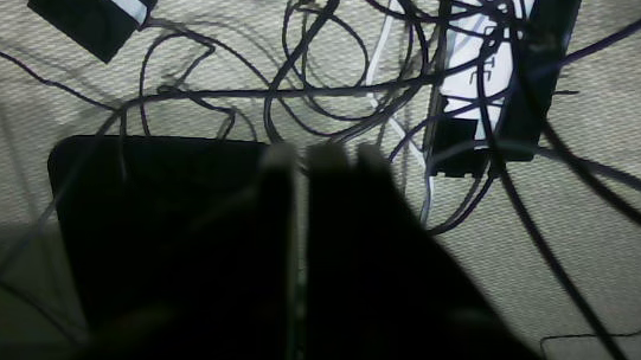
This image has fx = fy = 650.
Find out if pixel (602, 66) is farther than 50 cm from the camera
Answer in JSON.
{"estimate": true}

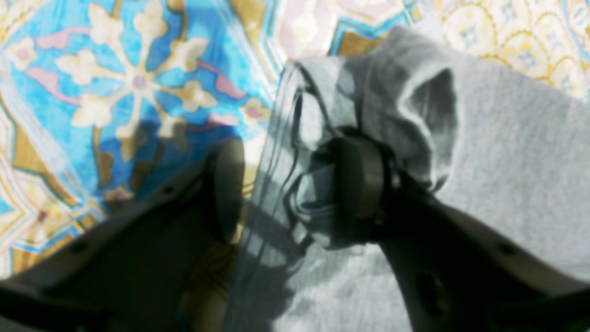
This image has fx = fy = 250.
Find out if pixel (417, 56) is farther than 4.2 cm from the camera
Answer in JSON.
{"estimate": true}

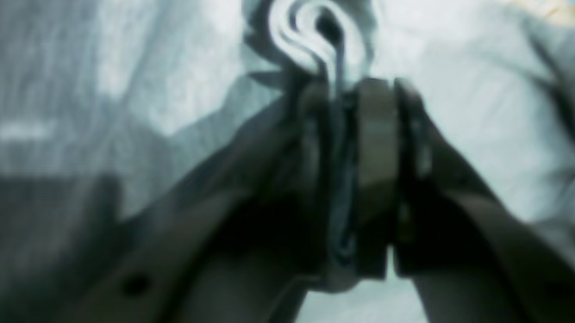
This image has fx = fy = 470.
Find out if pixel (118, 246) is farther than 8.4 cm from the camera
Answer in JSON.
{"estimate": true}

